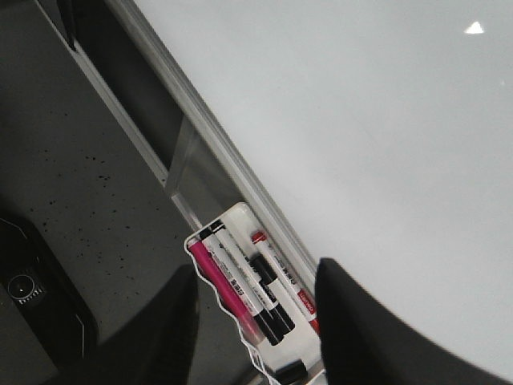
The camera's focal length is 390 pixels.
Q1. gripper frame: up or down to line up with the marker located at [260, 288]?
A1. down

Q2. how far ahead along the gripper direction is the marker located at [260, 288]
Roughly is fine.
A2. 26 cm

